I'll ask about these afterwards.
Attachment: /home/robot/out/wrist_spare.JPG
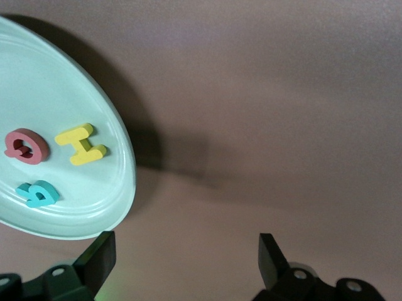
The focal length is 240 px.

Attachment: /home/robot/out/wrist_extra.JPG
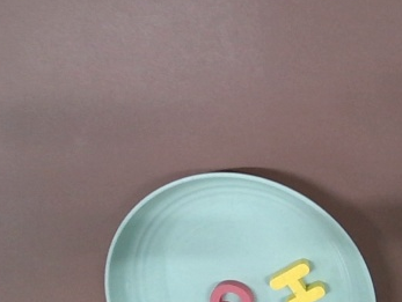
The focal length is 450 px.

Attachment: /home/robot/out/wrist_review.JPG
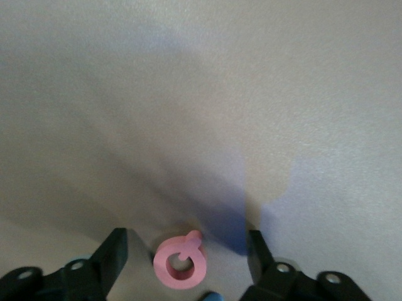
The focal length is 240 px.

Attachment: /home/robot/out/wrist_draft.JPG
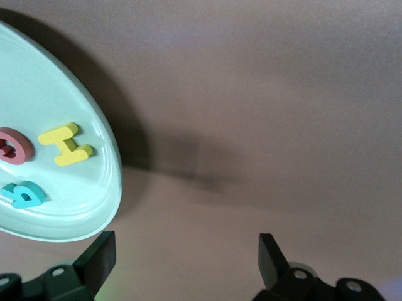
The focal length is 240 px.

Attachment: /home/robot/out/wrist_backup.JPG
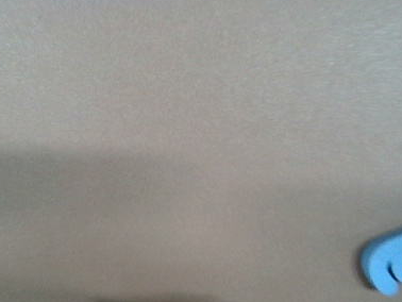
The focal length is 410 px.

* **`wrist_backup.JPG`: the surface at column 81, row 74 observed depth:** 0.177m
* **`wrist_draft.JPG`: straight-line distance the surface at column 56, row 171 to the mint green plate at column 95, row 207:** 0.046m
